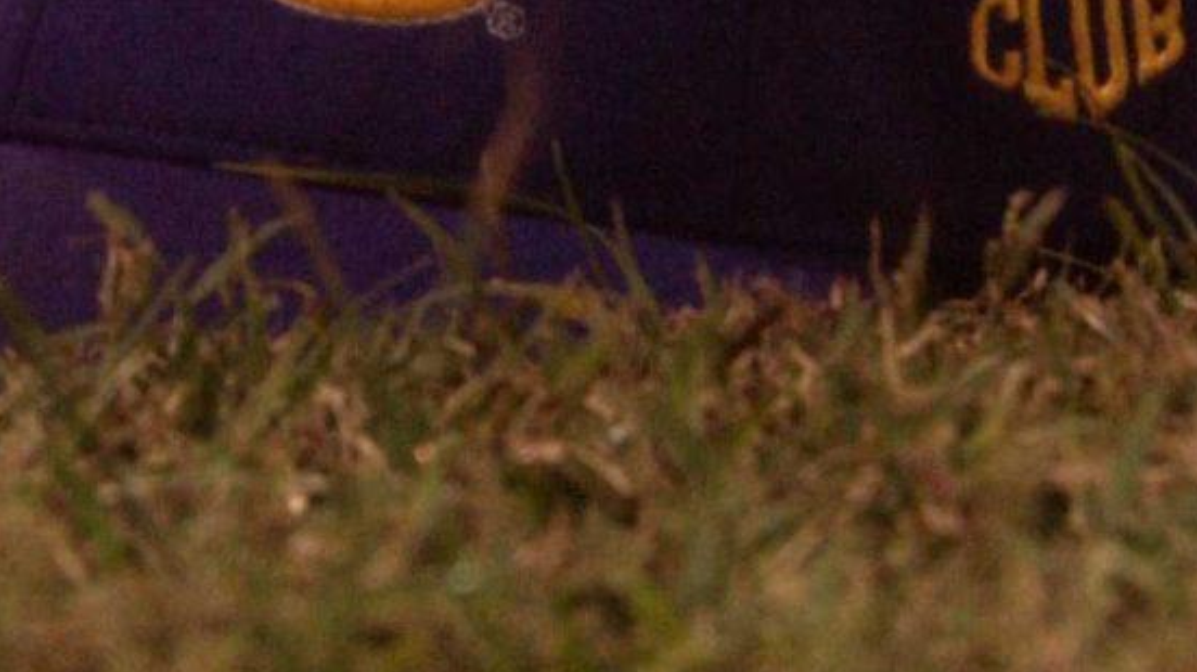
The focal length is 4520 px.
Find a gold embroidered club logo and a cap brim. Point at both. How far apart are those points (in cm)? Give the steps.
Gold embroidered club logo: pixel (1085, 40), depth ≈ 66.6 cm
Cap brim: pixel (63, 246), depth ≈ 63.7 cm
Gap in the image plane ≈ 15.2 cm
Depth gap = 66.6 - 63.7 = 2.9 cm
Total distance = √(gap in the image plane² + depth gap²) = √(15.2² + 2.9²) = 15.5 cm
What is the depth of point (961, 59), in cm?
65.6
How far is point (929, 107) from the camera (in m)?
0.654
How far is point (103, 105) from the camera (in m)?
0.651
